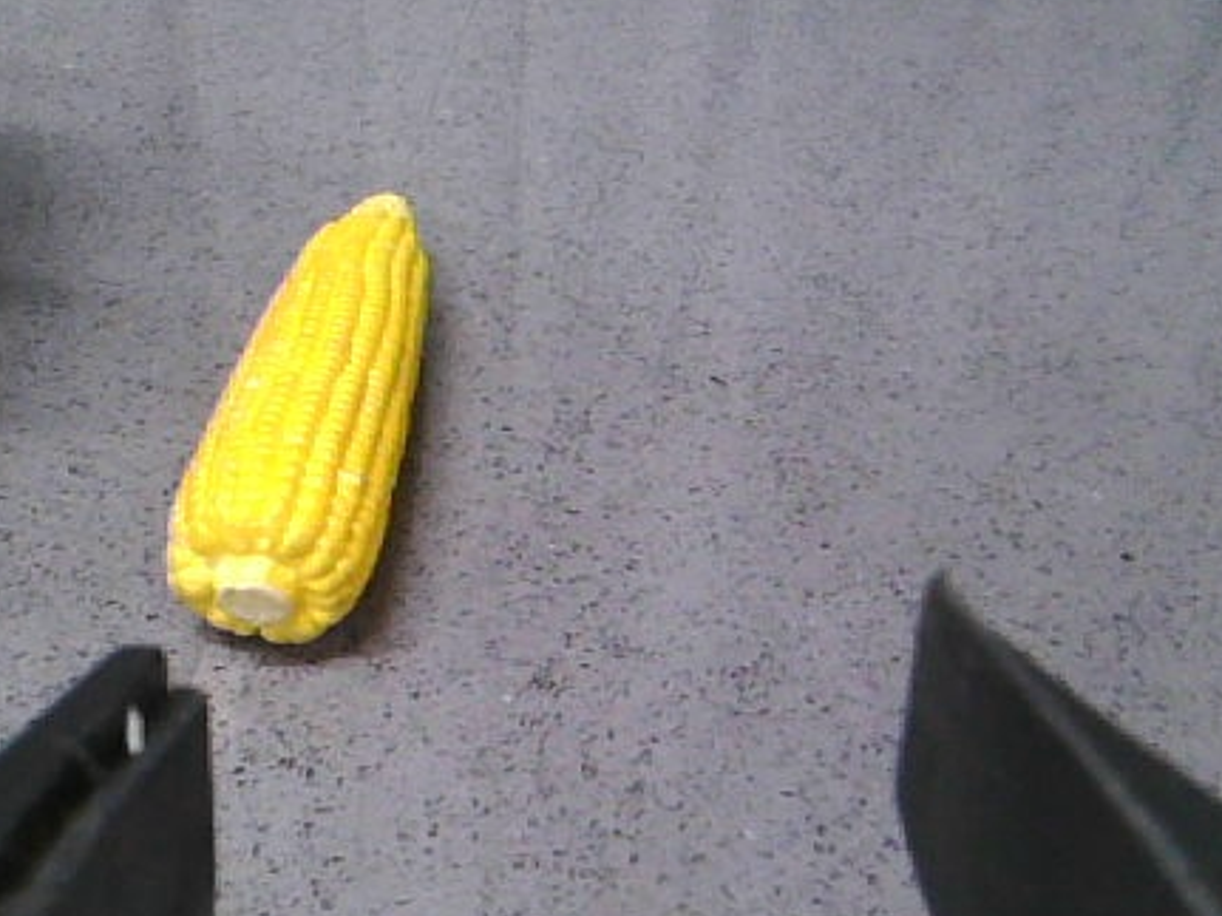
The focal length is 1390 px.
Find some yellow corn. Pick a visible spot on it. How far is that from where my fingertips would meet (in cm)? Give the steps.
Where the fingertips would meet: pixel (557, 736), depth ≈ 11.7 cm
Yellow corn: pixel (282, 511), depth ≈ 32.2 cm
Forward = object depth − fingertip depth = 32.2 − 11.7 = 20.5 cm
Right of the fingertips ≈ -5.8 cm
Down from the fingertips ≈ 0.5 cm
Straight-line distance = √(forward² + right² + down²) = √(20.5² + (-5.8)² + 0.5²) = 21.3 cm
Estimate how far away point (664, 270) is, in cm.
48.9
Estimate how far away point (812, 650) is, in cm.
35.4
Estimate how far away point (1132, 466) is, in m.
0.42
